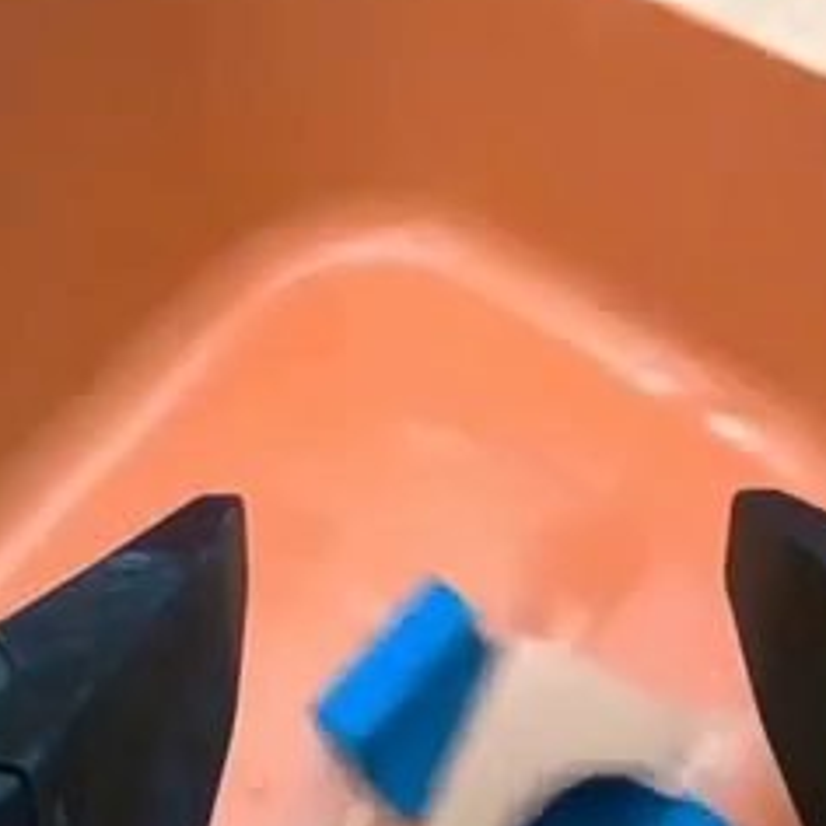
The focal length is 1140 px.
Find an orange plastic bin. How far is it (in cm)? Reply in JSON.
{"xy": [145, 173], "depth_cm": 22.6}
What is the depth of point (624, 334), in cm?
24.5
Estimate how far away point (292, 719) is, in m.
0.208
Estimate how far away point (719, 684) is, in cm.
20.7
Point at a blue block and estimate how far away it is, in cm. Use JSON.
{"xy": [393, 705], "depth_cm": 17.7}
